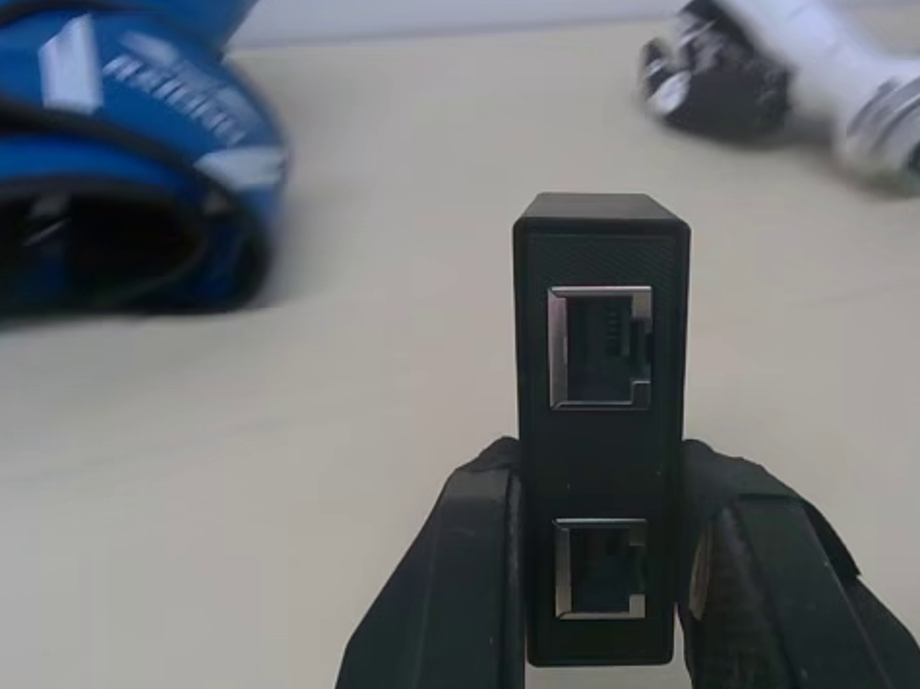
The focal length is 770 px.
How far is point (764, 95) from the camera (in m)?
0.347
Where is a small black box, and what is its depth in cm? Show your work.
Pixel: (603, 260)
Opposite edges: (520, 429), (680, 429)
Span in pixels = 680 - 520 = 160 px
Real span: about 1.8 cm
Distance = focal length * real span / span in pixels = 770 * 1.8 / 160 = 8.7 cm
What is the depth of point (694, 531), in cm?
8.0
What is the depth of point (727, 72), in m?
0.353
